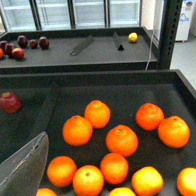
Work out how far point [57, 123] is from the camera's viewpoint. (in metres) Maybe 0.719 m.
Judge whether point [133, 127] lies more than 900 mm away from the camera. nope
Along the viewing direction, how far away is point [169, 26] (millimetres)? That's 806 mm.
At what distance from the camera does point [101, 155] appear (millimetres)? The camera is 581 mm from point [101, 155].
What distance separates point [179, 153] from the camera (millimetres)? The depth is 562 mm.
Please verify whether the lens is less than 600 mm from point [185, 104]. nope
